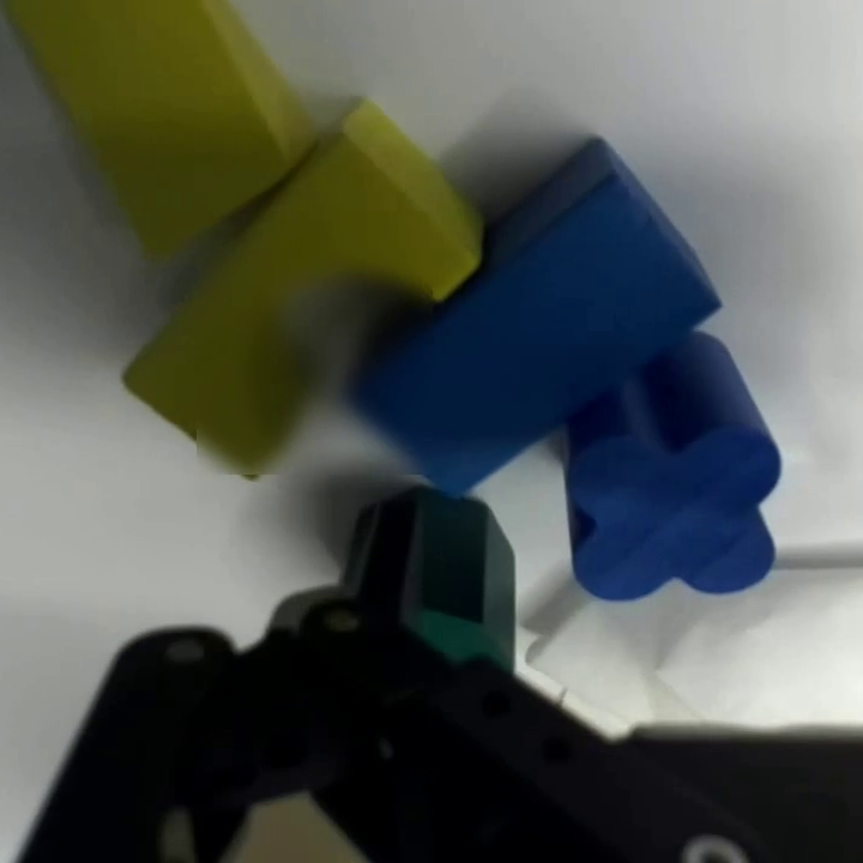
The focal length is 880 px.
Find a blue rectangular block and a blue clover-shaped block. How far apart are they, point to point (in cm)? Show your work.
Blue rectangular block: at (591, 295), depth ≈ 13.5 cm
Blue clover-shaped block: at (670, 445), depth ≈ 13.3 cm
Gap in the image plane ≈ 2.6 cm
Depth gap = 13.5 - 13.3 = 0.2 cm
Distance = sqrt(gap in the image plane^2 + depth gap^2) = sqrt(2.6^2 + 0.2^2) = 2.6 cm
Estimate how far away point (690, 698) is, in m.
0.211
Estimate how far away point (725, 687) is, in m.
0.208
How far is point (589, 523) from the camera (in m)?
0.140
